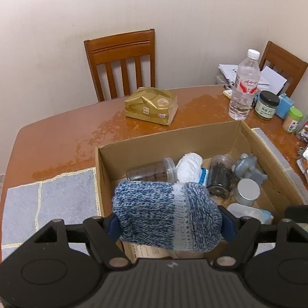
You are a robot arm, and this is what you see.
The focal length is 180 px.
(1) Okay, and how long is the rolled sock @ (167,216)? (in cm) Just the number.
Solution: 7.3
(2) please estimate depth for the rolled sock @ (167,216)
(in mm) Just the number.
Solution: 117
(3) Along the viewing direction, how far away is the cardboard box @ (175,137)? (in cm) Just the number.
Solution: 33.1
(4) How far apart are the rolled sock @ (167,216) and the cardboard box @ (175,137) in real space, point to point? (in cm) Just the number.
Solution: 23.0
